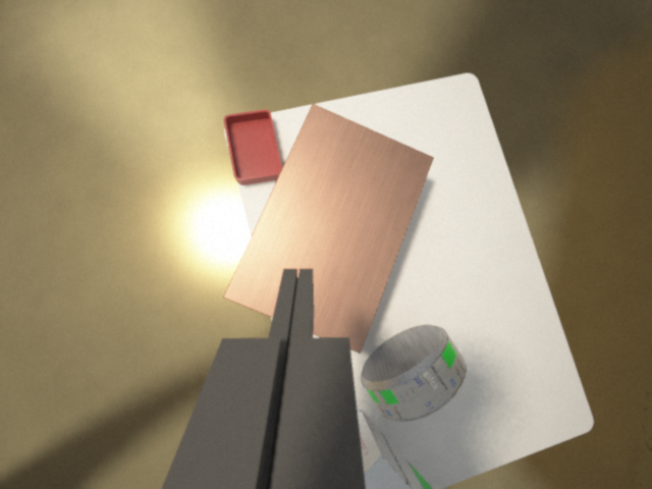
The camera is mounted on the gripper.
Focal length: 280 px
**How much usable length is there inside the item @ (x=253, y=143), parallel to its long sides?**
6.5cm.

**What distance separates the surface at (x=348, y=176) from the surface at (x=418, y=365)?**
16.2cm.

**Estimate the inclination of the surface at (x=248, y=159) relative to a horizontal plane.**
0°.

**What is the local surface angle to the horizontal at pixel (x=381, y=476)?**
0°.

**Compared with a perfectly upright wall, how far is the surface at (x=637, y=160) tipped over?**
90°.

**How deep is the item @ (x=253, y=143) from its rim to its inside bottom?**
1.3cm.

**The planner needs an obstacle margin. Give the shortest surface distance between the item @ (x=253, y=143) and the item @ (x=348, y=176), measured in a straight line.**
0.7cm.

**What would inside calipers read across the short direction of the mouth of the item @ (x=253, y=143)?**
4.3cm.

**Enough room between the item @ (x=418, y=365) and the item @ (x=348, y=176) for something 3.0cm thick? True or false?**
False.

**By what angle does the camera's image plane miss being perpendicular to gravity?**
8°.

